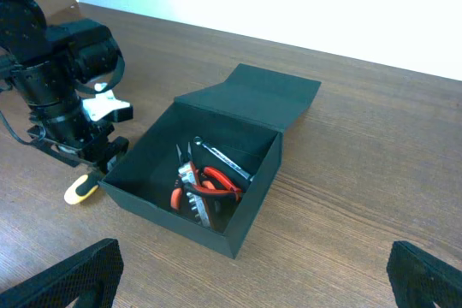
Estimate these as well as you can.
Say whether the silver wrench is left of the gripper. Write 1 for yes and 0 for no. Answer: 1
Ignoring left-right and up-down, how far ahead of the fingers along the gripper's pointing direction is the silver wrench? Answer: About 40.6 cm
